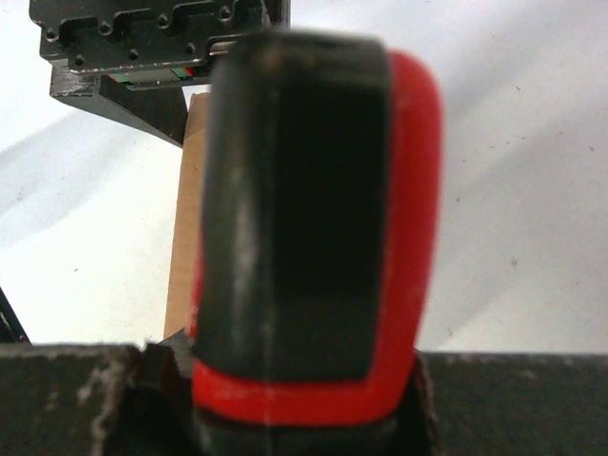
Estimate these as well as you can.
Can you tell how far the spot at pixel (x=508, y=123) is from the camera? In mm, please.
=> The spot at pixel (x=508, y=123) lies at roughly 373 mm from the camera.
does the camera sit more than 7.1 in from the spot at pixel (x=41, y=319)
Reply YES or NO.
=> YES
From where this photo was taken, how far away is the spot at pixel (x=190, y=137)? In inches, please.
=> The distance between the lens and the spot at pixel (x=190, y=137) is 8.4 in.
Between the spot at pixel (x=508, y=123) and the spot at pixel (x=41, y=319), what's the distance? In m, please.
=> Between the spot at pixel (x=508, y=123) and the spot at pixel (x=41, y=319), the distance is 0.422 m.
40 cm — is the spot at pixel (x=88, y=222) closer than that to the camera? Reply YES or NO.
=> YES
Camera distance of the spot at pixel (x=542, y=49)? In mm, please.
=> The z-distance from the camera to the spot at pixel (x=542, y=49) is 407 mm.
